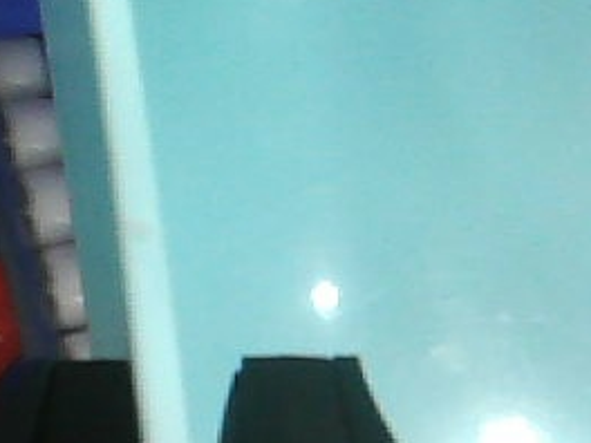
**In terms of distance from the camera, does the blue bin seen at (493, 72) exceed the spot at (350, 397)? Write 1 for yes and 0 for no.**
1

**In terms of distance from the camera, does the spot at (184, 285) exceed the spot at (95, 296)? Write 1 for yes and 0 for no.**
1

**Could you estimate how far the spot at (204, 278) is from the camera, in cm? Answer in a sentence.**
The estimated depth of the spot at (204, 278) from the camera is 22.3 centimeters.

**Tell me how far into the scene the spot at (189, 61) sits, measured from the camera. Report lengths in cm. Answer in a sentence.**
The spot at (189, 61) sits 22.5 centimeters from the camera.

